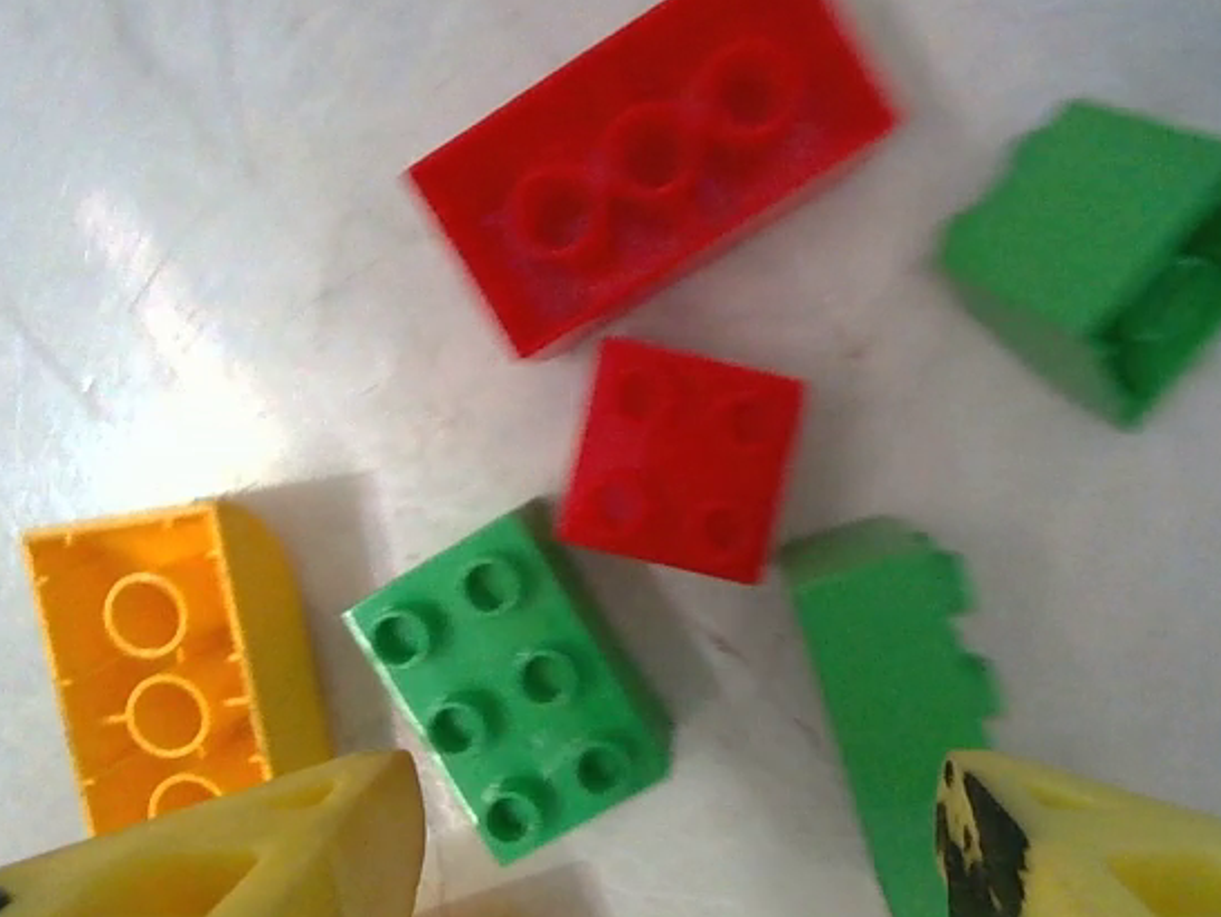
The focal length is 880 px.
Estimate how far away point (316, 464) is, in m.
0.152
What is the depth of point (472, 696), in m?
0.134
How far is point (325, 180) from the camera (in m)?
0.147
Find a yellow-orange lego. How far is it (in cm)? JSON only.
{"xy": [173, 622], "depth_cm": 14.1}
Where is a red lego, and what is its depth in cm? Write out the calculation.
Pixel: (649, 150)
Endpoints: (471, 268), (840, 28)
Size in the image = √((840 - 471)² + (268 - 28)²) = 440 px
Physical size ≈ 6.1 cm
Distance from the camera = focal length · physical size / size in the image = 880 · 6.1 / 440 = 12.2 cm
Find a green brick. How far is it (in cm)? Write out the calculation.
Pixel: (490, 643)
Endpoints: (439, 556), (594, 815)
Size in the image = √((594 - 439)² + (815 - 556)²) = 302 px
Physical size ≈ 4.6 cm
Distance from the camera = focal length · physical size / size in the image = 880 · 4.6 / 302 = 13.4 cm
